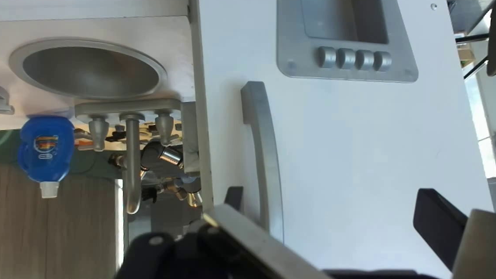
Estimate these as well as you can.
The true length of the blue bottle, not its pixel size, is 114 mm.
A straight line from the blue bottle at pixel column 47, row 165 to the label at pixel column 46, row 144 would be 32 mm long.
